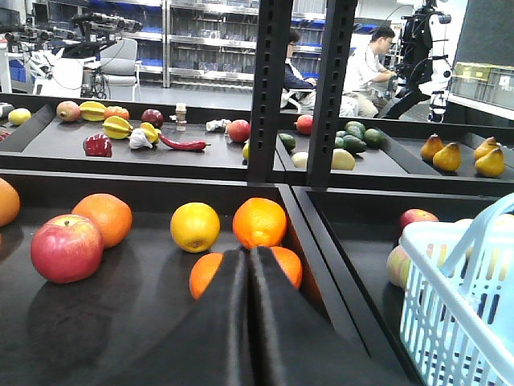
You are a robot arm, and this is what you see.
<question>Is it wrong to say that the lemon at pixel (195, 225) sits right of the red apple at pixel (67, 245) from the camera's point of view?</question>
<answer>no</answer>
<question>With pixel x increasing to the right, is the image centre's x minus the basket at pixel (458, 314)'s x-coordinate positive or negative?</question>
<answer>negative</answer>
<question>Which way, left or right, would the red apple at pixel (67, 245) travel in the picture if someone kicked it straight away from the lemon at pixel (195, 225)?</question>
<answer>left</answer>
